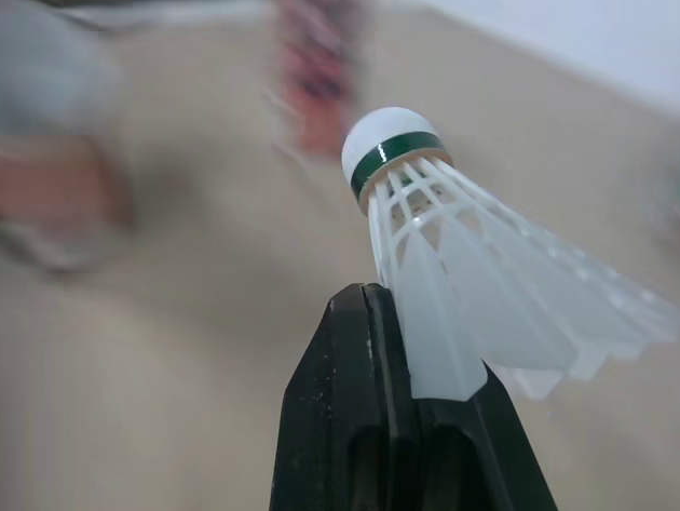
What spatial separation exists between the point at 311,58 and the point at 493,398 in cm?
30.1

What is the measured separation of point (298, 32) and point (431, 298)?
0.941 ft

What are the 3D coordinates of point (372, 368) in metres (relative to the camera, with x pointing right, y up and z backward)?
(0.005, -0.016, -0.061)

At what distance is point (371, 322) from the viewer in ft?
0.225

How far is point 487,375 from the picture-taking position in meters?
0.062

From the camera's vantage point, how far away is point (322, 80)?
0.318 meters

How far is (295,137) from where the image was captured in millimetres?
358

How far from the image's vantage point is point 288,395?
0.063 m

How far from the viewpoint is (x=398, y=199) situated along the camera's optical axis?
9.3 cm

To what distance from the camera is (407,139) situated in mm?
101

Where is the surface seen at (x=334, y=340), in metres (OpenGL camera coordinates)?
(-0.001, -0.013, -0.066)

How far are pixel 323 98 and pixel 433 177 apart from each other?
25.5cm

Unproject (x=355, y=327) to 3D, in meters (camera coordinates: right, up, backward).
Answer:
(0.002, -0.011, -0.067)

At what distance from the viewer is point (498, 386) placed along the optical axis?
61 millimetres

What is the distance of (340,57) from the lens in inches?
12.12
